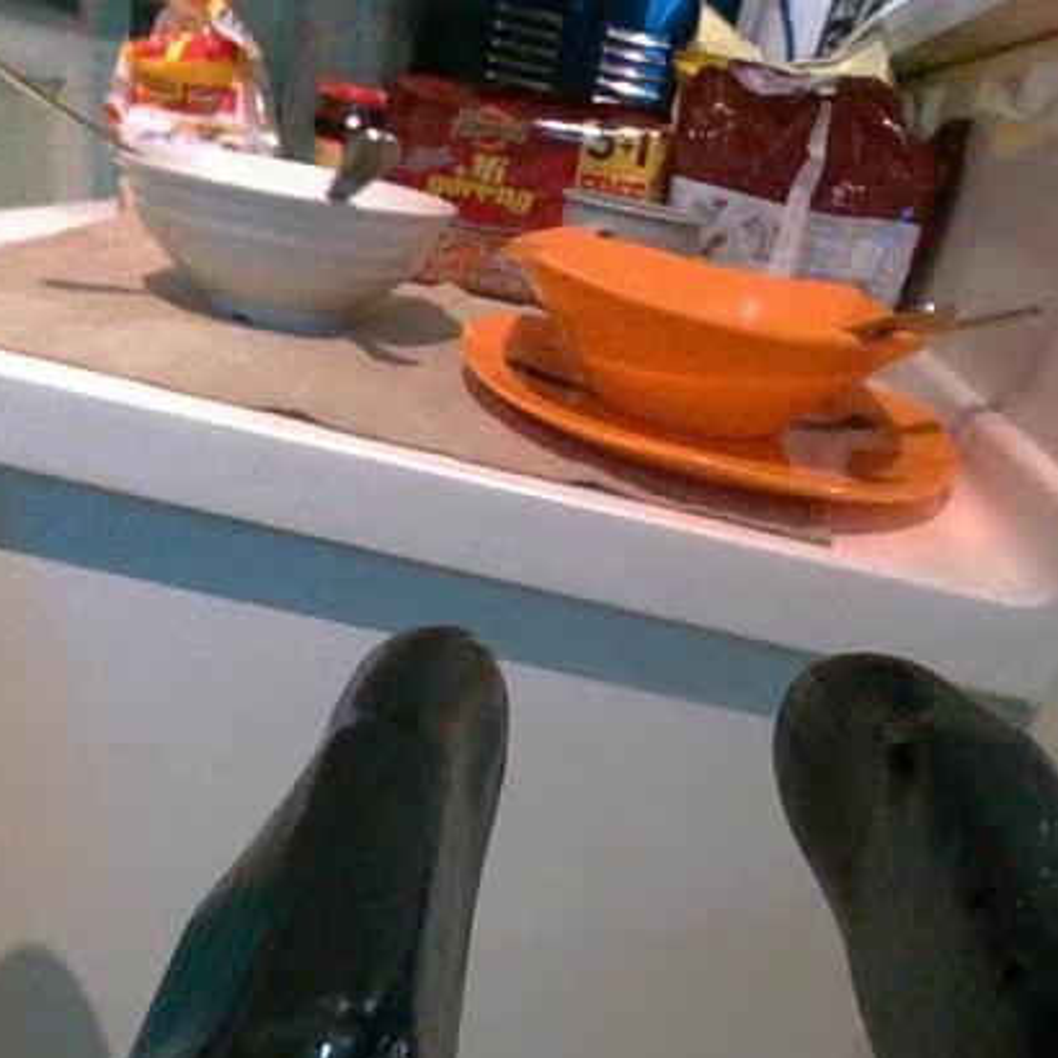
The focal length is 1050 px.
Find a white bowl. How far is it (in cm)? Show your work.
Position in the image: (249, 225)
Opposite edges: (137, 210), (408, 272)
Size in the image = √((408 − 137)² + (272 − 210)²) = 278 px
Actual size ≈ 12.3 cm
Depth = focal length × actual size / size in the image = 1050 × 12.3 / 278 = 46.5 cm
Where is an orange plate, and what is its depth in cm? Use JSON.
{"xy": [891, 452], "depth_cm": 44.6}
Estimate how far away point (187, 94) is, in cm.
64.1
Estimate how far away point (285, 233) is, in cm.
45.1
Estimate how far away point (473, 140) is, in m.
0.643
